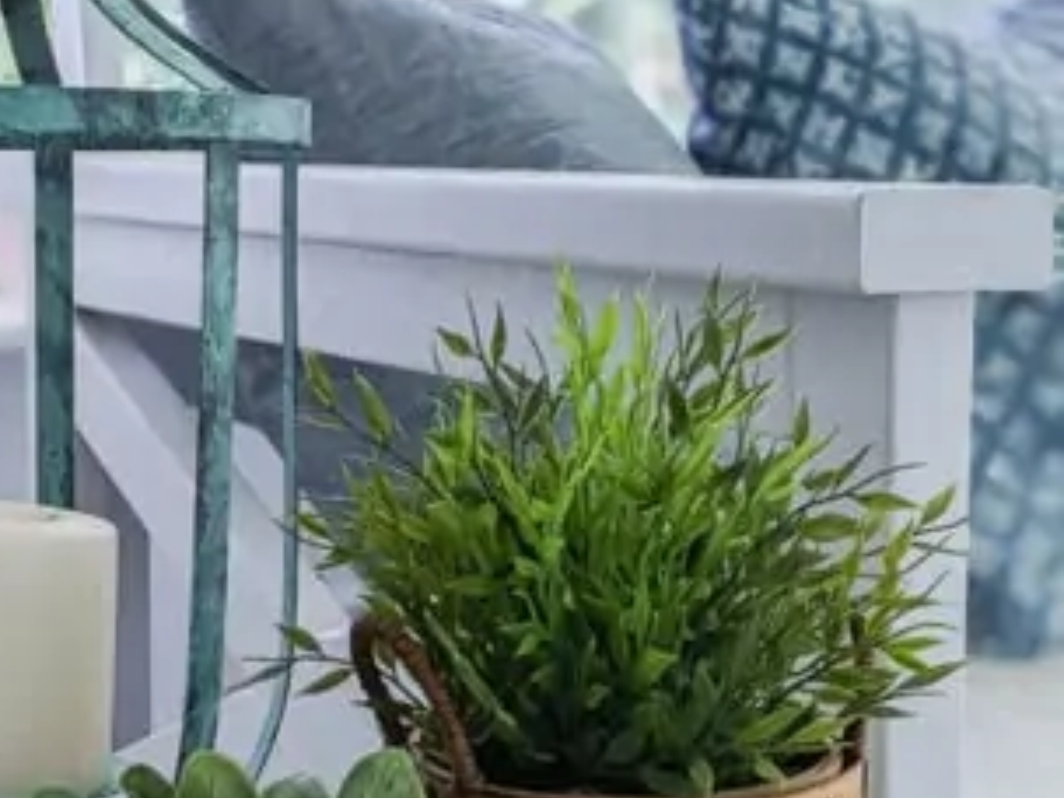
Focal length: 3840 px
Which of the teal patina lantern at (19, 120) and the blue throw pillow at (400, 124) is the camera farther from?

blue throw pillow

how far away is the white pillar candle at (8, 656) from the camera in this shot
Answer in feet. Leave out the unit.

4.3

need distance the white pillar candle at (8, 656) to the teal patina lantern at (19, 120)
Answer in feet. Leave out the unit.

0.6

